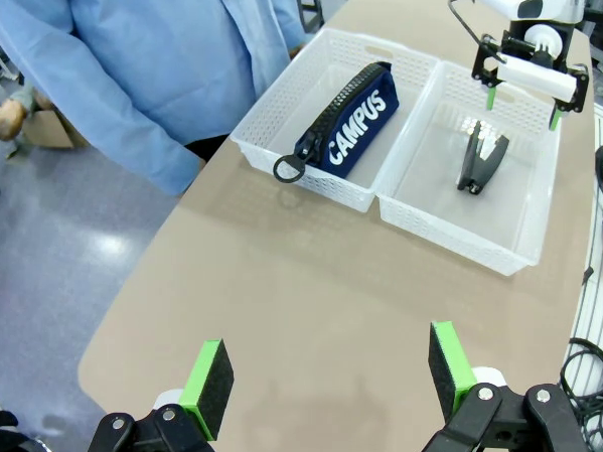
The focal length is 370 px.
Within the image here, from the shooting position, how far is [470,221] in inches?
18.55

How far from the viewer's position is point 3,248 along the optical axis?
68.24 inches

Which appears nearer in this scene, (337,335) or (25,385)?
(337,335)

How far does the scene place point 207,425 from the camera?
0.099m

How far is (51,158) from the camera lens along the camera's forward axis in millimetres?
1999

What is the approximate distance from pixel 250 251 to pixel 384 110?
0.994ft

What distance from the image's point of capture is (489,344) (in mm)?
397

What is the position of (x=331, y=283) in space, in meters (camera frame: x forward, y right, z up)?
(0.459, 0.038, -0.073)

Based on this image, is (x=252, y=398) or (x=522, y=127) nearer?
(x=252, y=398)

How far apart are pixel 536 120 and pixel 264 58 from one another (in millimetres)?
472

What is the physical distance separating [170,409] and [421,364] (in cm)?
37.6

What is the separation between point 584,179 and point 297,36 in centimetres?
61.3

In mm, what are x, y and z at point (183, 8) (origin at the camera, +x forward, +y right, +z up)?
(447, -170, 316)

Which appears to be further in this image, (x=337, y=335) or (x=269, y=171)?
(x=269, y=171)

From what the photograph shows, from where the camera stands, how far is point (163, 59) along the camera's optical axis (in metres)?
0.492

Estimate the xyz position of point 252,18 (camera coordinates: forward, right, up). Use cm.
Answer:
(53.2, -8.1, 34.1)

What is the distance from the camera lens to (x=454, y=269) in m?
0.447

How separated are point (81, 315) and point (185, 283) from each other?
4.534 feet

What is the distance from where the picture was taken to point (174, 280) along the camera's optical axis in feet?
1.594

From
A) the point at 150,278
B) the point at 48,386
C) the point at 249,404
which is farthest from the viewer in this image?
the point at 48,386

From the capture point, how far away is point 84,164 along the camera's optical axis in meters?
1.910

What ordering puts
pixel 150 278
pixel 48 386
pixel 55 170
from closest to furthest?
pixel 150 278 → pixel 48 386 → pixel 55 170

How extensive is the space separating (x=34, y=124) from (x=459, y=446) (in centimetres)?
256.1
